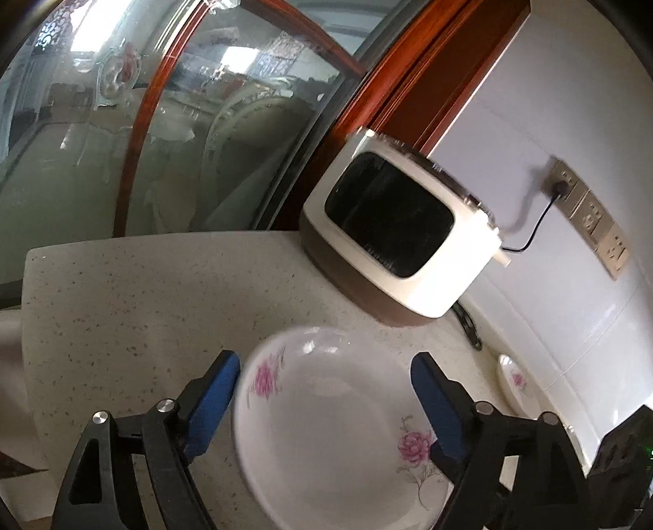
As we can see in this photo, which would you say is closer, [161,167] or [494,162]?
[161,167]

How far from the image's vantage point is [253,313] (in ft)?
0.621

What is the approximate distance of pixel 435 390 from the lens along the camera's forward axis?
0.264 ft

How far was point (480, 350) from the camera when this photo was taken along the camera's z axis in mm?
392

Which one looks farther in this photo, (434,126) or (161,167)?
(434,126)

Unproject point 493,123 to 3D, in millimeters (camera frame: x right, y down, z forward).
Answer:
(343, -299, 394)

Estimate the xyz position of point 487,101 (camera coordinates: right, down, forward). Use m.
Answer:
(0.338, -0.355, 0.390)

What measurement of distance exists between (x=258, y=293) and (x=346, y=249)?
0.092 meters

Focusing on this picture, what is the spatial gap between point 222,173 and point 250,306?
28.8 cm

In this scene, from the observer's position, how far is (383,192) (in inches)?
8.75

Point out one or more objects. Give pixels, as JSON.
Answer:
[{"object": "wall socket", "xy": [575, 198]}]

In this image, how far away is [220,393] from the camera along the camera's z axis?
3.33 inches

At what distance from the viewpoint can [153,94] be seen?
0.585ft

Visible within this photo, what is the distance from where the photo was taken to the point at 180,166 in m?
0.309

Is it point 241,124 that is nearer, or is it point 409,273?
point 409,273

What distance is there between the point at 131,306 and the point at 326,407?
0.141 m

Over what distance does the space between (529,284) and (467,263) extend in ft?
1.036

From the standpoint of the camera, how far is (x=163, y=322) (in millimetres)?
136
